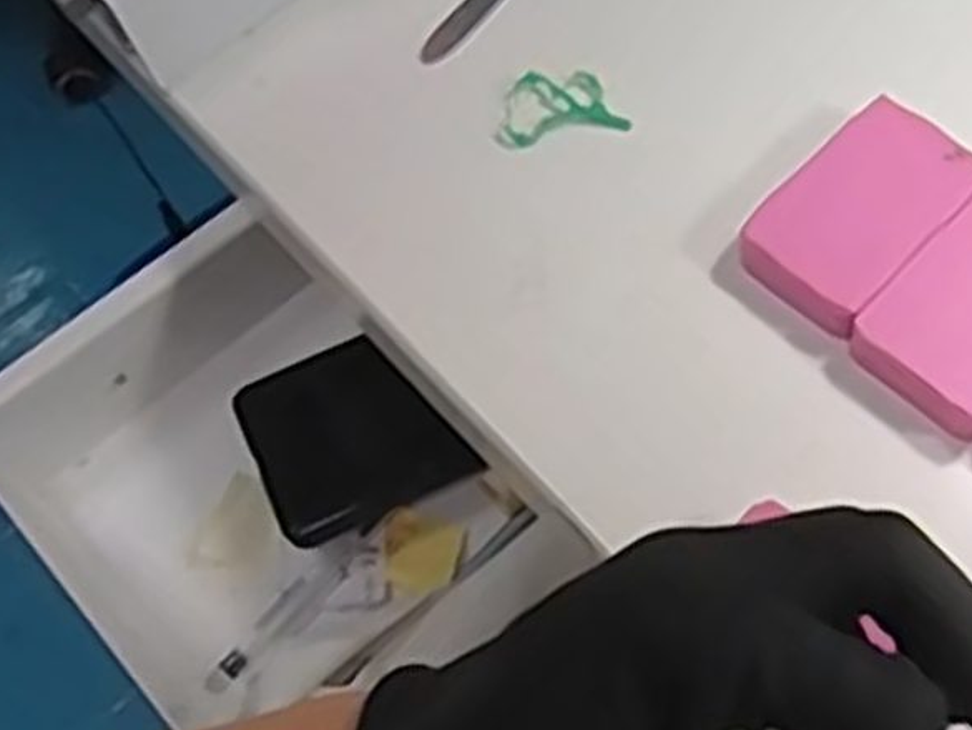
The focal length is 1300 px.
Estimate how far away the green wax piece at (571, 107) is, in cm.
43.0
